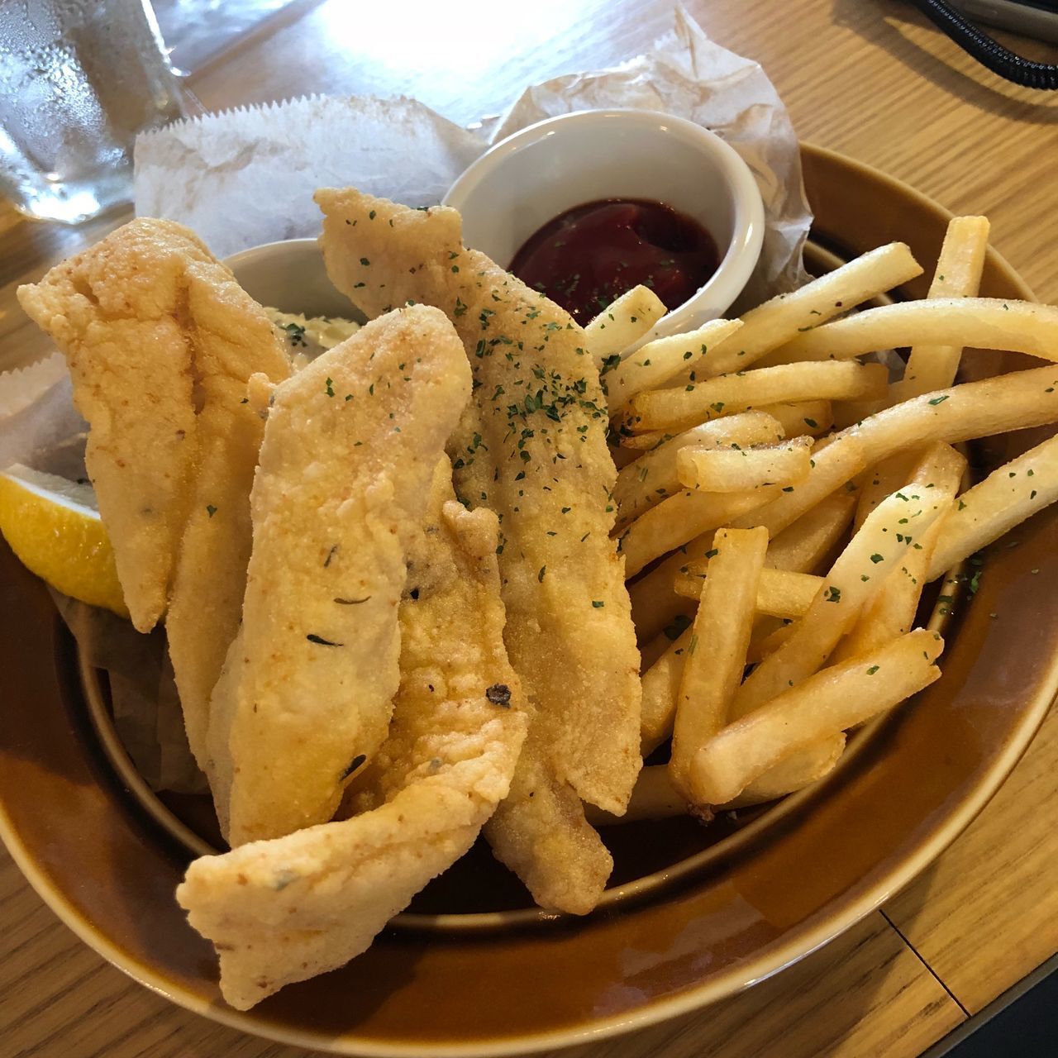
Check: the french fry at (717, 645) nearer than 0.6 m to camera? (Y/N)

Y

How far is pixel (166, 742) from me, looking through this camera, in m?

0.279 m, roughly.

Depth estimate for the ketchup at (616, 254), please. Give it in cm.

About 32.7 cm.

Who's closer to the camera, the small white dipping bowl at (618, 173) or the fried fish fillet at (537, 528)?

The fried fish fillet is closer to the camera.

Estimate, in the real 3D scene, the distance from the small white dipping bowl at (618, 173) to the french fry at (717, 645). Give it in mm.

Best guess: 142 mm.

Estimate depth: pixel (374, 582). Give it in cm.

Pixel (374, 582) sits about 22.0 cm away.

